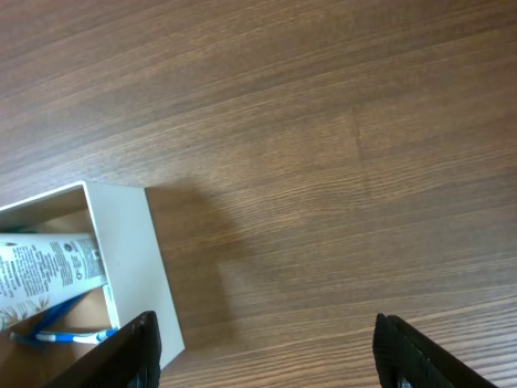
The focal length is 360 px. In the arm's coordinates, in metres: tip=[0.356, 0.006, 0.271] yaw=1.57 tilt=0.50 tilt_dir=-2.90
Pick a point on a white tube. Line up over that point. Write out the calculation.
White tube: at (0, 275)
Going straight down, the gripper lands at: (312, 246)
Offset right in the image ≈ -0.205 m
Offset up in the image ≈ -0.010 m
Image right, in the arm's axes = (cos(yaw), sin(yaw)) = (cos(1.57), sin(1.57)) = (0.001, 1.000)
Image up, in the arm's axes = (-sin(yaw), cos(yaw)) = (-1.000, 0.001)
Move = offset right × image right + offset up × image up = -0.205 × (0.001, 1.000) + (-0.010) × (-1.000, 0.001) = (0.010, -0.205) m
Goal = tip + move = (0.356, 0.006) + (0.010, -0.205) = (0.366, -0.199) m
Distance to move = √(0.010² + (-0.205)²) = 0.205 m
Lined up already (within 0.02 m)? 0.205 ≥ 0.02, so no
